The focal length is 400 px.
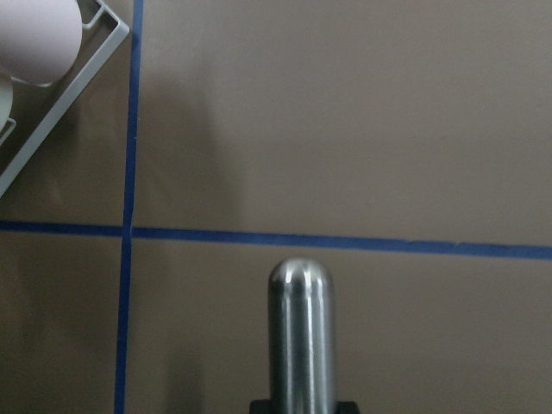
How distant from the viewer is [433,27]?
11.93 inches

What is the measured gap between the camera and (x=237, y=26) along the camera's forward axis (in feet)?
1.109

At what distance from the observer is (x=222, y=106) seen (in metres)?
0.337

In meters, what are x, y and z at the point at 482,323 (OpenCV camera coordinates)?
(0.147, 0.081, 0.285)

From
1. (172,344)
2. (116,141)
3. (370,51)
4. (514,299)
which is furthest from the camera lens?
(116,141)

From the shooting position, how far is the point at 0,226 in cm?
38.2

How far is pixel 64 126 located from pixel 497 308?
0.393 m

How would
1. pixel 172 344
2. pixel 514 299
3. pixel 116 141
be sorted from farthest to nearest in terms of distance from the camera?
pixel 116 141 → pixel 172 344 → pixel 514 299

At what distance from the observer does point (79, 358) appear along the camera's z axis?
35.5cm

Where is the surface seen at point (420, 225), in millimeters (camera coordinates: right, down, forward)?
(107, 12, 298)

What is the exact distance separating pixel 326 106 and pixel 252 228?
0.114 metres

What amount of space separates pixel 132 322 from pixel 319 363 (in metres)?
0.259

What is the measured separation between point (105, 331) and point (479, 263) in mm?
310

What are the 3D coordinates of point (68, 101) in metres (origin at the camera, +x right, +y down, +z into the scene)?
(-0.190, -0.099, 0.367)

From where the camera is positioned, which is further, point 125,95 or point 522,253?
point 125,95

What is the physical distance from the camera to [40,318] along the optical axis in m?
0.367

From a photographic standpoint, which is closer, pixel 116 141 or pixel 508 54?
pixel 508 54

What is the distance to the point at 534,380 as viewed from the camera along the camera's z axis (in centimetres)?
27.6

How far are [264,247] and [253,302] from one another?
44 millimetres

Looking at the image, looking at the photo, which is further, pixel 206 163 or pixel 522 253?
pixel 206 163

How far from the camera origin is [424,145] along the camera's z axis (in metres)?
0.300

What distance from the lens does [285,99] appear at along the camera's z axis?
0.326 meters
